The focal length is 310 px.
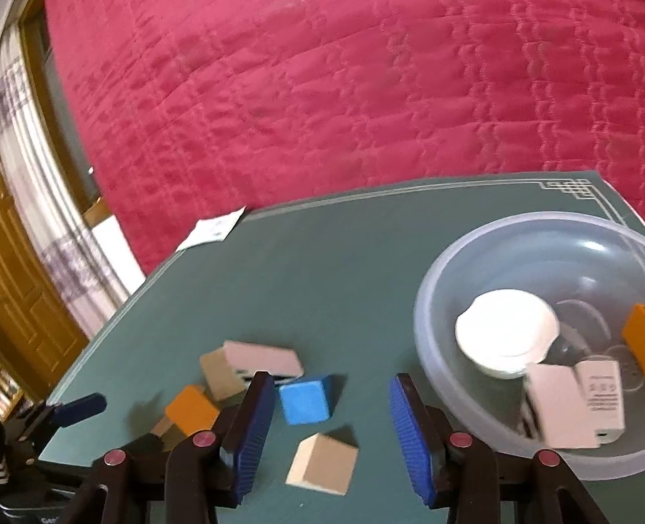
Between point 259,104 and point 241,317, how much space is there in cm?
39.0

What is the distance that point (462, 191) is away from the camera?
38.4cm

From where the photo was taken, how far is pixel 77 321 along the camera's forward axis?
6.204 feet

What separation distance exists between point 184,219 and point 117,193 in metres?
0.308

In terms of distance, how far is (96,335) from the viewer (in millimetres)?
424

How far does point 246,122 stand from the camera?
20.73 inches

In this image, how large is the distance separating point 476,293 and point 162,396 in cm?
29.0

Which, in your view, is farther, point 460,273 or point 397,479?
point 460,273

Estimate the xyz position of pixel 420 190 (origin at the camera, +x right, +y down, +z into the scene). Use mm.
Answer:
(142, -107, 432)

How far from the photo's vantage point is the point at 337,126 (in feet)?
1.568

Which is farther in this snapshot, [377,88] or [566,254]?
[377,88]

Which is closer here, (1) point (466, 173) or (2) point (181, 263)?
(1) point (466, 173)

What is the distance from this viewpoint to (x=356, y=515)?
119mm

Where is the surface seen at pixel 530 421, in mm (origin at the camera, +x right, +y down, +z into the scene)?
(98, 72, 107)

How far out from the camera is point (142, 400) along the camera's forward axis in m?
0.249

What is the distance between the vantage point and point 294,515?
12.7cm

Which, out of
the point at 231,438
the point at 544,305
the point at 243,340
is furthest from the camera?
the point at 243,340

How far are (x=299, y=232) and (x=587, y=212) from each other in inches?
15.06

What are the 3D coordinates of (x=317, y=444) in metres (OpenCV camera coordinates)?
(-0.003, 0.099, 0.149)

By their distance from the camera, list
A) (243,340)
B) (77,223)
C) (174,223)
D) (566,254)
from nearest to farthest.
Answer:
(566,254), (243,340), (174,223), (77,223)

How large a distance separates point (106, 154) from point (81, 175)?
117.3cm

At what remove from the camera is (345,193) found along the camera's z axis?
518 mm

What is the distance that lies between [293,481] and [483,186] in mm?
408
